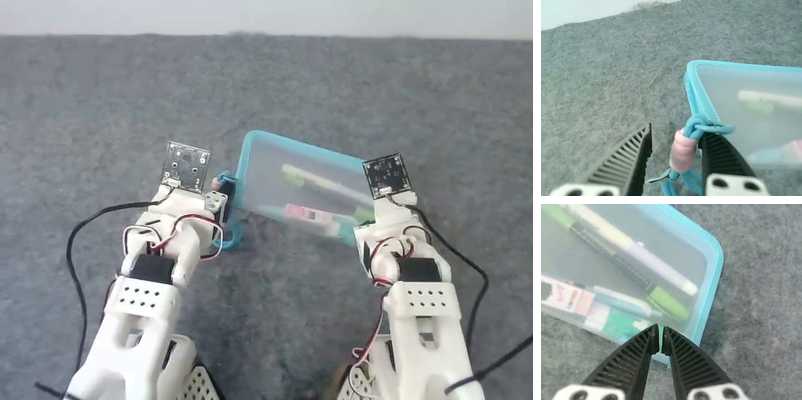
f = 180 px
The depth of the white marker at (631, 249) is 7 in.
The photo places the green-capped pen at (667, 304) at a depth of 7 in.
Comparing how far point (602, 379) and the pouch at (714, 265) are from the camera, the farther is the pouch at (714, 265).
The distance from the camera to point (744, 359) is 7 in.
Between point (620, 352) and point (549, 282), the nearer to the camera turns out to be point (620, 352).
